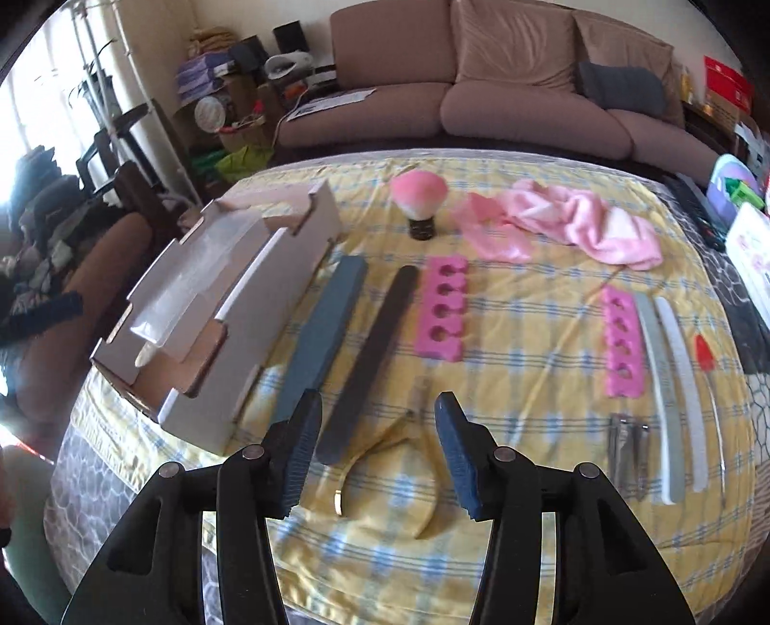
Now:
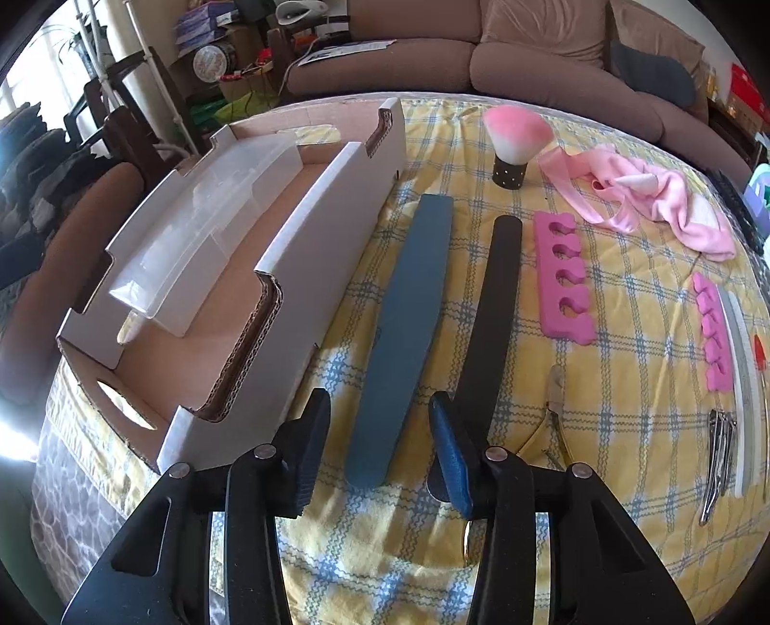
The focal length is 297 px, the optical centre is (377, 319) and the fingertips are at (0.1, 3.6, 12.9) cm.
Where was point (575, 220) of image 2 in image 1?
[470, 259]
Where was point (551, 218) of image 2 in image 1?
[443, 262]
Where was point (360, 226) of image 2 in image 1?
[292, 284]
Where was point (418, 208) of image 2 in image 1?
[337, 268]
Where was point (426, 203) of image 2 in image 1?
[343, 263]
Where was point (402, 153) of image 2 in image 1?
[335, 222]
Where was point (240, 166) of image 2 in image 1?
[222, 236]
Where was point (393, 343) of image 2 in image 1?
[302, 363]
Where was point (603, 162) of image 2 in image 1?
[510, 200]
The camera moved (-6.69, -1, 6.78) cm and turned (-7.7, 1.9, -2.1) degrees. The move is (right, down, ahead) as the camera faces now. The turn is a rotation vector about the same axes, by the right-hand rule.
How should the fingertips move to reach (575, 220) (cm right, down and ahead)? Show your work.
Same point in image 1: (470, 259)
Lens distortion: too large to triangulate
Depth: about 17.5 cm
Right of the camera: about 14.7 cm
Down from the camera: about -7.3 cm
From the fingertips = (right, down, depth) - fingertips = (14.7, -7.3, 17.5) - (0.1, 3.6, 12.9) = (14.6, -10.9, 4.6) cm
Would closing now pinch that exact spot? no
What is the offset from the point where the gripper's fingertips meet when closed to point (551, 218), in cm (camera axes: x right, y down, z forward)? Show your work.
Same point in image 1: (443, 262)
Lens distortion: too large to triangulate
Depth: about 16.8 cm
Right of the camera: about 11.8 cm
Down from the camera: about -6.9 cm
From the fingertips = (right, down, depth) - fingertips = (11.8, -6.9, 16.8) - (0.1, 3.6, 12.9) = (11.7, -10.5, 3.9) cm
Would closing now pinch that exact spot? no
